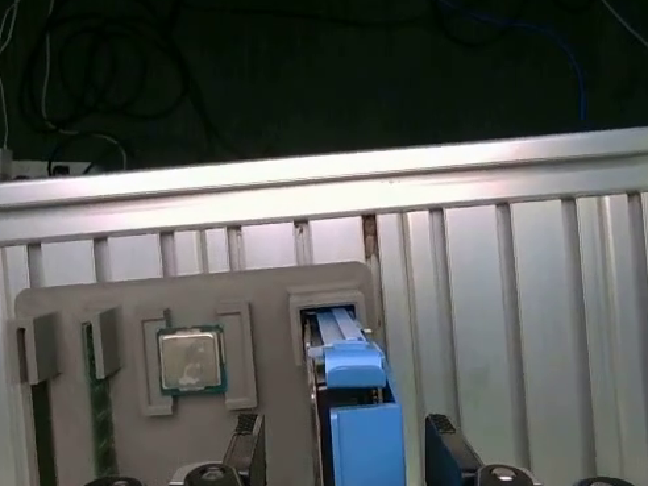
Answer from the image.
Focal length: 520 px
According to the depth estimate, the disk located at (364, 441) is 6 inches from the camera.
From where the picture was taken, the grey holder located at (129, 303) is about 12 inches away.
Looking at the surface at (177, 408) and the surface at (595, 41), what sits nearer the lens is the surface at (177, 408).
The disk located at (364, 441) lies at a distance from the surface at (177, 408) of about 7 inches.
